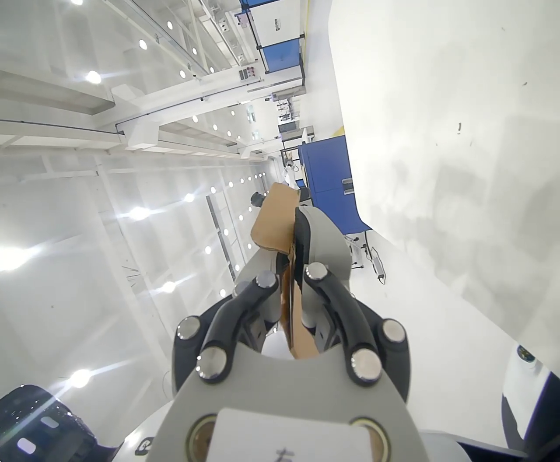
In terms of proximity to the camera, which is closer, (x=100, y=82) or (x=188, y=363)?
(x=188, y=363)

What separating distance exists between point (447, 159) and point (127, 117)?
5.311 m

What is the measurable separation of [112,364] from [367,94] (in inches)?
183.92

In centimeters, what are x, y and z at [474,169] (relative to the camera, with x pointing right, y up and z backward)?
(19.4, 5.2, -21.1)

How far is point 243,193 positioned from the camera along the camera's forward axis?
7.173m

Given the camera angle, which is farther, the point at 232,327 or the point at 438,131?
the point at 438,131

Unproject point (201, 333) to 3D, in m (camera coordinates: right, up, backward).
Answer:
(-0.029, -0.040, -0.073)

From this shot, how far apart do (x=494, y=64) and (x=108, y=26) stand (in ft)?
18.827

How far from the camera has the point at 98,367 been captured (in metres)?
2.889

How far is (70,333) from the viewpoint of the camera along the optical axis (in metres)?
2.722

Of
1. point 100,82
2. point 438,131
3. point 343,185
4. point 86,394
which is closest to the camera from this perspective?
point 438,131

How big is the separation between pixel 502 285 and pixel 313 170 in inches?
44.73

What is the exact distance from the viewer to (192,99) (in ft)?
13.795

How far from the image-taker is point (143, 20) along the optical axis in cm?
386.0

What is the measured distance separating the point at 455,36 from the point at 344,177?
3.555 ft

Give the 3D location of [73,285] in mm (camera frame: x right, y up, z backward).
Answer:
(-3166, -988, -2915)

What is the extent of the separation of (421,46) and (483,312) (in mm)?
328

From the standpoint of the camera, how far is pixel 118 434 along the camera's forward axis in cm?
280.2

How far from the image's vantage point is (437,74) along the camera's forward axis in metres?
0.236

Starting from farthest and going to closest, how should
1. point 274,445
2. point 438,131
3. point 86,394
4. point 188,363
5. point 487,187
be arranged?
1. point 86,394
2. point 438,131
3. point 487,187
4. point 188,363
5. point 274,445

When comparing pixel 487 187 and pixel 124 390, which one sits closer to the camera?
pixel 487 187

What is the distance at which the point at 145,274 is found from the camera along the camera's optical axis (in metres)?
3.911

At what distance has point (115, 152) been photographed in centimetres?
399.5
